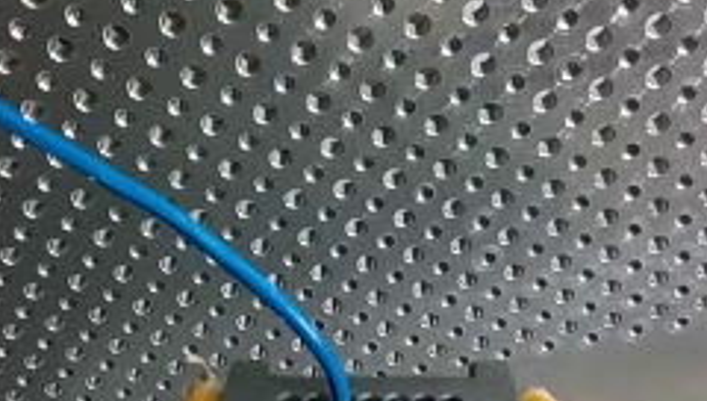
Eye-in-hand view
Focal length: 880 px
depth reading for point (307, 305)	39 centimeters.
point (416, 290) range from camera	39 centimeters.
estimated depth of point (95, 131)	33 centimeters.
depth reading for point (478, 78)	32 centimeters.
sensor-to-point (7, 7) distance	30 centimeters.
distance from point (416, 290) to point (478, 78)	11 centimeters.
